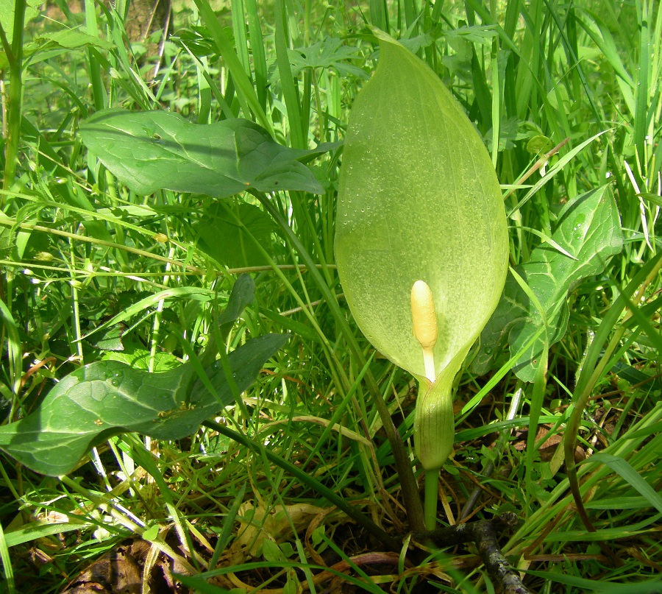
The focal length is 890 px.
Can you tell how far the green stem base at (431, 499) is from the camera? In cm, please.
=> 47.4
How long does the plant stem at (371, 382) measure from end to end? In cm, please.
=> 19.7
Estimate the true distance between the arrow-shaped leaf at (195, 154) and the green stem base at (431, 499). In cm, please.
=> 23.4
